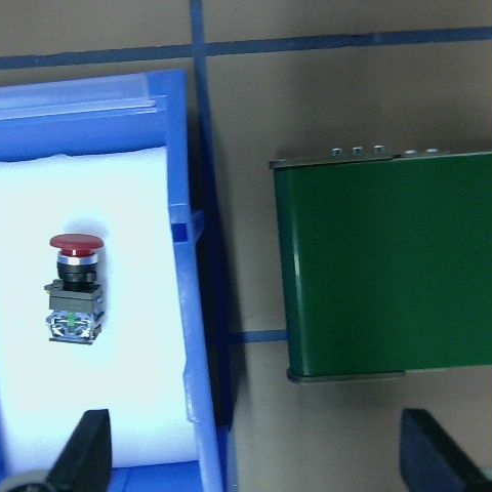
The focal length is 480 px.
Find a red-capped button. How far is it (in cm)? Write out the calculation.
Position in the image: (75, 245)
Endpoints: (51, 245), (103, 245)
Size in pixels = 103 - 51 = 52 px
Physical size ≈ 3.6 cm
Depth = focal length · physical size / size in pixels = 480 · 3.6 / 52 = 33.2 cm
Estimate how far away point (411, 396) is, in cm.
41.7
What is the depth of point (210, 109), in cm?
38.5
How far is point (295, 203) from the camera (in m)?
0.324
